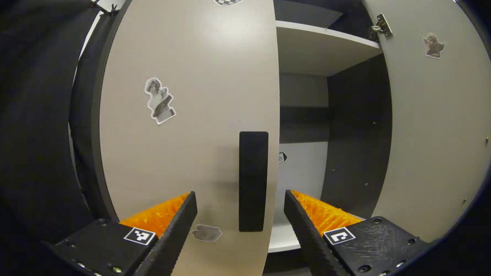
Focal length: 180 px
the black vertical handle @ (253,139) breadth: 1 inch
